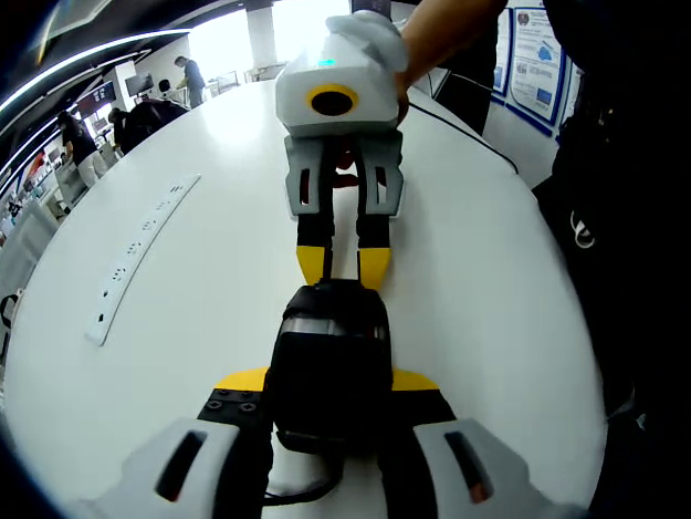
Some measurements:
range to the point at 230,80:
3563 millimeters
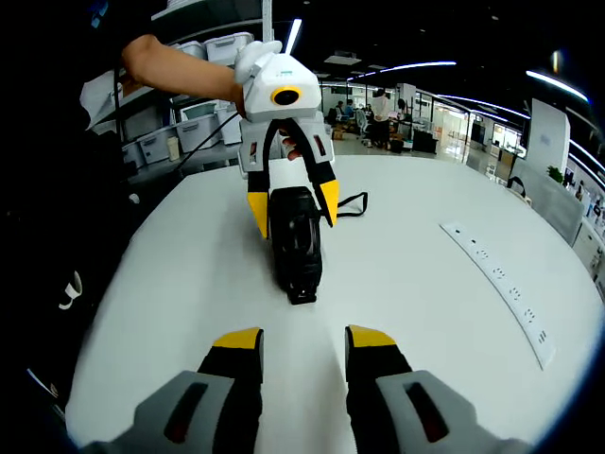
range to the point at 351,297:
183 millimeters
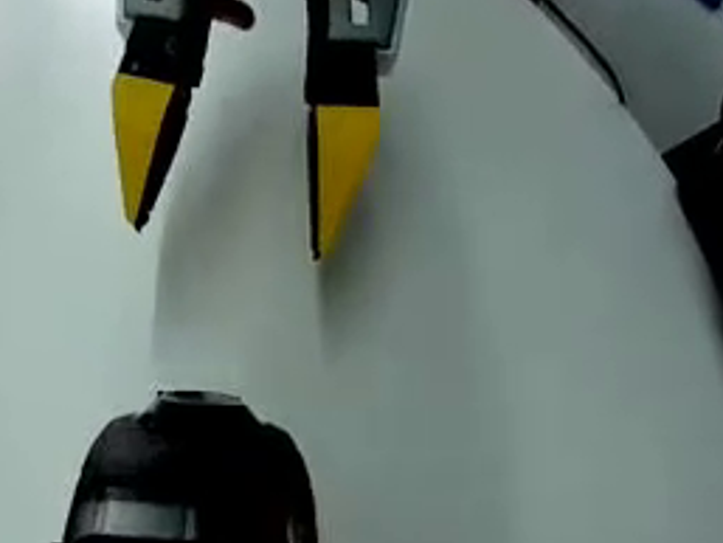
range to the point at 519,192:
310 millimeters
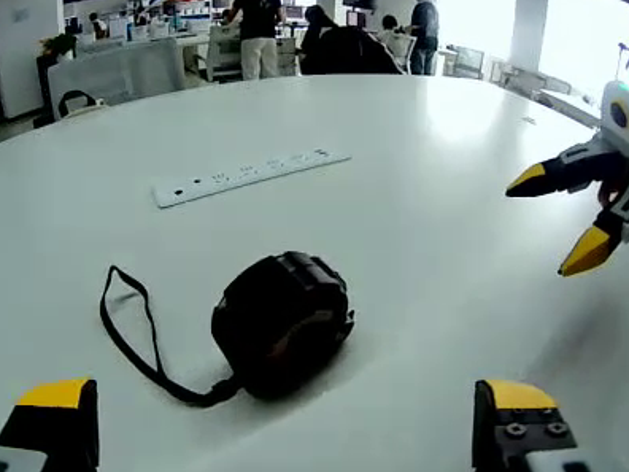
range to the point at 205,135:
562 millimeters
